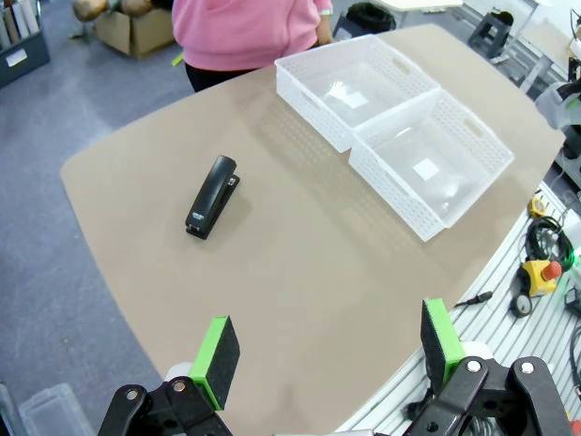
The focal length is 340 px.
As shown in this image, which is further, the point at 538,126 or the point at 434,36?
the point at 434,36

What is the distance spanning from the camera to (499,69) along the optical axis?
2732mm

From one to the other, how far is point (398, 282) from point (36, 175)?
1.889 meters

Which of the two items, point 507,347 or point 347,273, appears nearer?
point 347,273

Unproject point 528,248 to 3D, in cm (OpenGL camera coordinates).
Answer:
(60.9, -7.7, -72.0)

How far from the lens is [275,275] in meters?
0.471

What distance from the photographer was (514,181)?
64.7cm

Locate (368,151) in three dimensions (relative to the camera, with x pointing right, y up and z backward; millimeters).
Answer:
(122, 105, -518)

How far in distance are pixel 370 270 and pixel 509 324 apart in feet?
1.370

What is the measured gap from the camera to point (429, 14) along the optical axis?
301.1 centimetres

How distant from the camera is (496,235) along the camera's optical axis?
0.563 meters

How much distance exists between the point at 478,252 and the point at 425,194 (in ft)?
0.467

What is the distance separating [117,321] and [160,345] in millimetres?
1014

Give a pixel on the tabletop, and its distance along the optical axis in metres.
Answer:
(301, 302), 0.456 metres

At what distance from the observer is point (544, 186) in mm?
854

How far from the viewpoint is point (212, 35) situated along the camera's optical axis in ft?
2.362

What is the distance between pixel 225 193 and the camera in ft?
1.648

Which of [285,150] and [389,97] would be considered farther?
[389,97]
